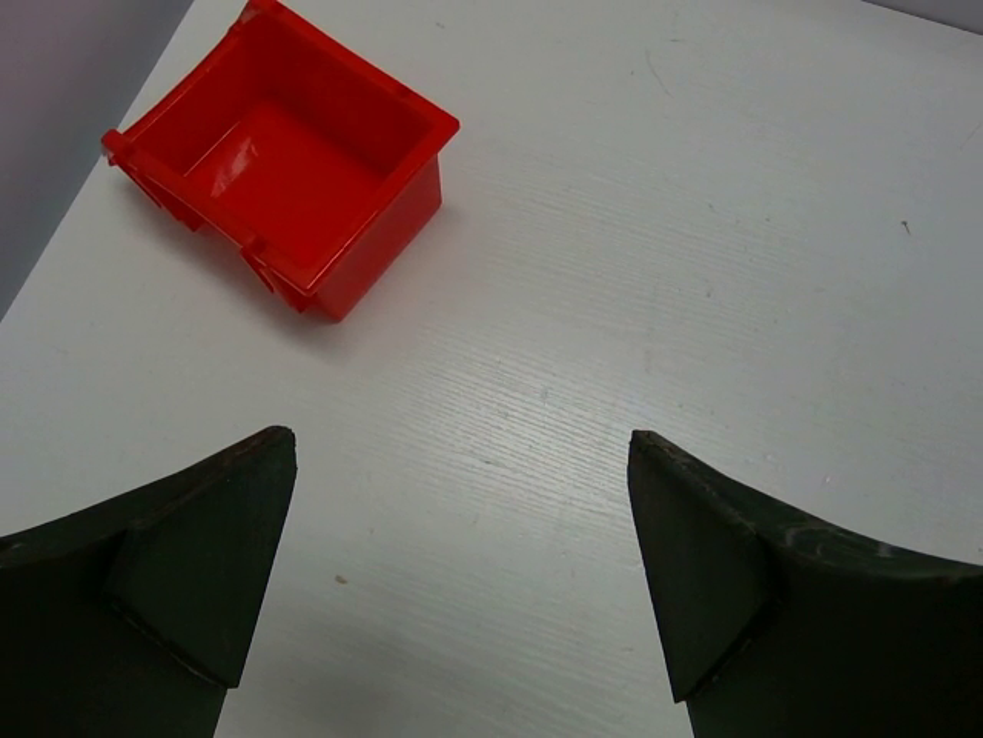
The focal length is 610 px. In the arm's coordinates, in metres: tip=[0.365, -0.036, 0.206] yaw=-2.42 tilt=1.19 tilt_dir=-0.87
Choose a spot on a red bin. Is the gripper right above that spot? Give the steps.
Red bin: pixel (292, 169)
Going straight down, the gripper lands at: (452, 511)
Offset right in the image: about -0.106 m
Offset up in the image: about 0.212 m
Image right, in the arm's axes = (cos(yaw), sin(yaw)) = (cos(-2.42), sin(-2.42)) = (-0.751, -0.661)
Image up, in the arm's axes = (-sin(yaw), cos(yaw)) = (0.661, -0.751)
Move = offset right * image right + offset up * image up = -0.106 * (-0.751, -0.661) + 0.212 * (0.661, -0.751) = (0.220, -0.089) m
New position = tip + move = (0.365, -0.036) + (0.220, -0.089) = (0.585, -0.125) m
Distance to move = sqrt(0.220^2 + (-0.089)^2) = 0.237 m
Lined up (within 0.02 m)? 0.237 >= 0.02, so no
